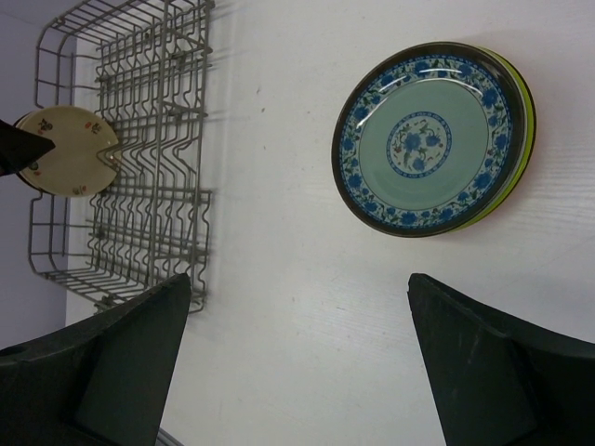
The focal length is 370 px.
**Determine the axial distance between the fingertips and the teal plate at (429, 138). No need to be exact. Tell me briefly.**
The teal plate: 16 centimeters.

